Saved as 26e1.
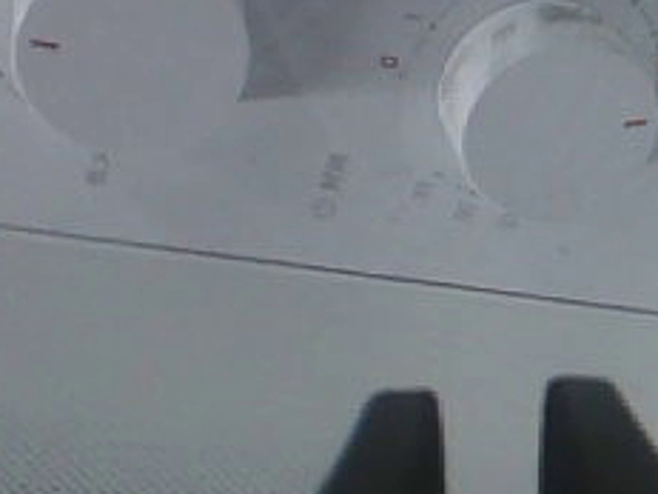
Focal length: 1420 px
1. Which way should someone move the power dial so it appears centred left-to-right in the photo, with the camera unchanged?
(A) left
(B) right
A
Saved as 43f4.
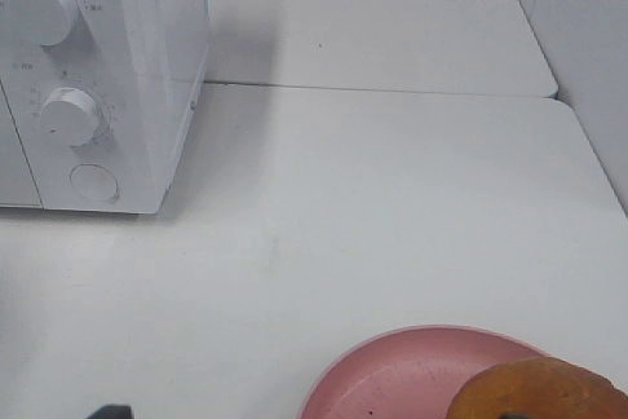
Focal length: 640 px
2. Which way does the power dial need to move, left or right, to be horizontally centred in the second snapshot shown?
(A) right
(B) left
A
